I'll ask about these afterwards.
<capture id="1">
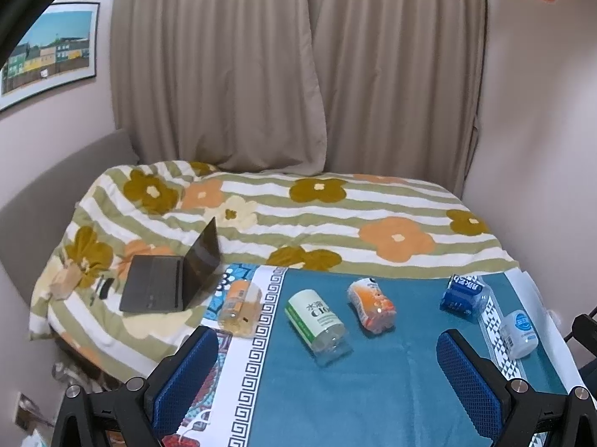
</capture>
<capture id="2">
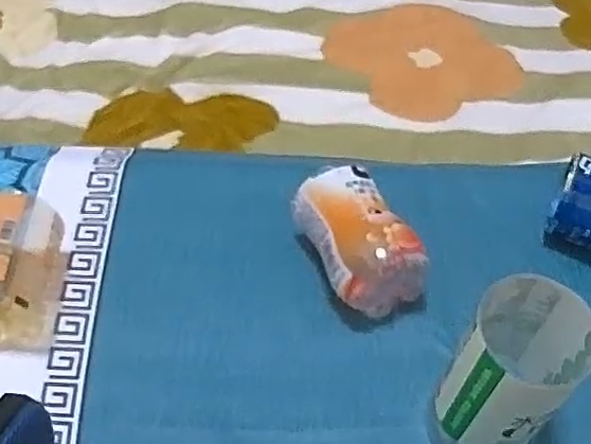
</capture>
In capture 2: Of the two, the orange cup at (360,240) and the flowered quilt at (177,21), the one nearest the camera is the orange cup.
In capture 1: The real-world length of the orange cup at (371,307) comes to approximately 10 cm.
